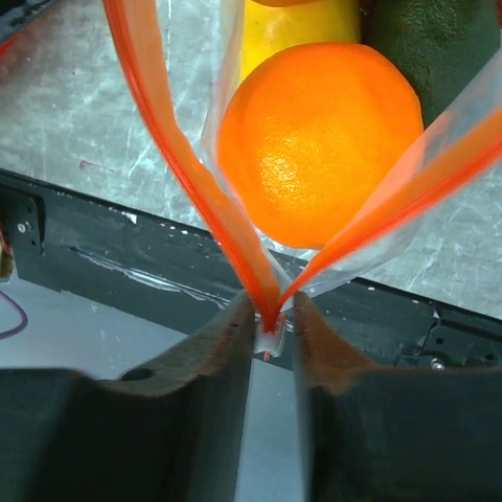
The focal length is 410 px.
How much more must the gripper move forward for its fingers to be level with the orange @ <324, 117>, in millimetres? about 28 mm
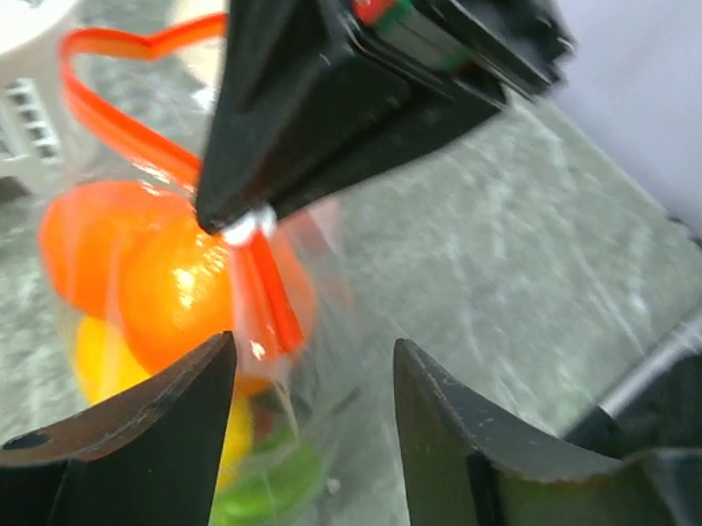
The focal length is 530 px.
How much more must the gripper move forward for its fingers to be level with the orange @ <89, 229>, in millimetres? about 67 mm
